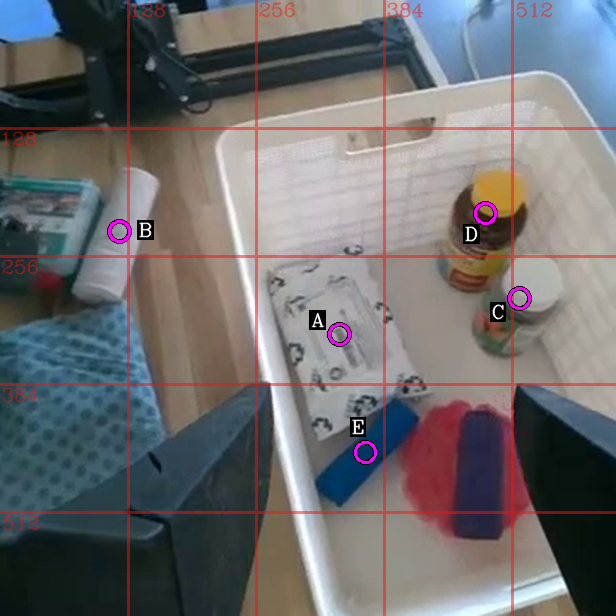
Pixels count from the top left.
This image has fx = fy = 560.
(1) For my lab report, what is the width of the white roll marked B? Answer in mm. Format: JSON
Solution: {"answer_mm": 48}
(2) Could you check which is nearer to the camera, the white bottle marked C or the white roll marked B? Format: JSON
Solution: {"answer": "white bottle"}
